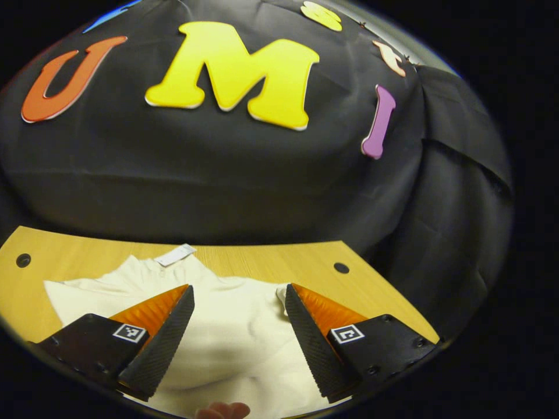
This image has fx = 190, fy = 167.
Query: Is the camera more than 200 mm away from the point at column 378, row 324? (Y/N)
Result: N
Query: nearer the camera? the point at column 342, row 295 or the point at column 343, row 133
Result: the point at column 342, row 295
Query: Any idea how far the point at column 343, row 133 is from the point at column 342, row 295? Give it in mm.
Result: 490 mm
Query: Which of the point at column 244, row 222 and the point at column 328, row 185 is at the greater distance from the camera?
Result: the point at column 328, row 185
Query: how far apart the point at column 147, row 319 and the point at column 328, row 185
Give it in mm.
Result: 552 mm
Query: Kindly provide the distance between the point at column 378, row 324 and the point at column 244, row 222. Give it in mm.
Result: 432 mm
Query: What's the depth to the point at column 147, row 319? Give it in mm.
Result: 68 mm
